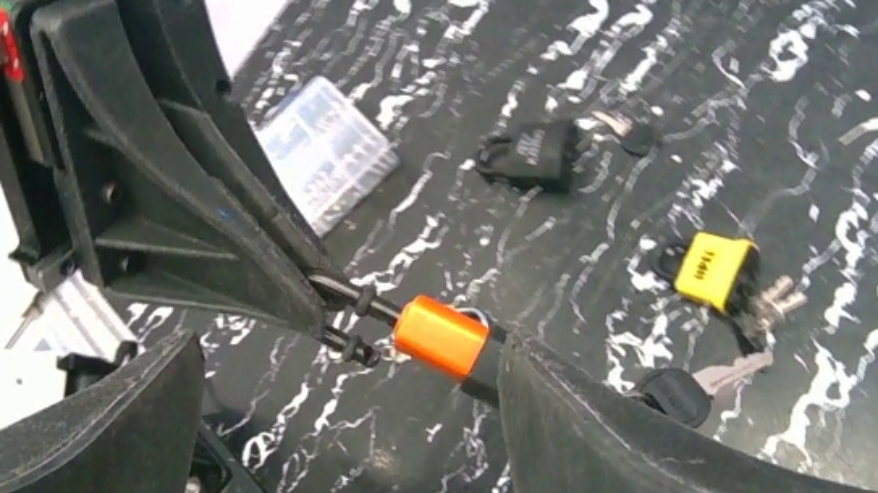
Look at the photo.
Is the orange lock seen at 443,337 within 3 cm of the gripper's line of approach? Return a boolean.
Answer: False
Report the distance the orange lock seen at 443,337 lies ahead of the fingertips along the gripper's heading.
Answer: 3.2 cm
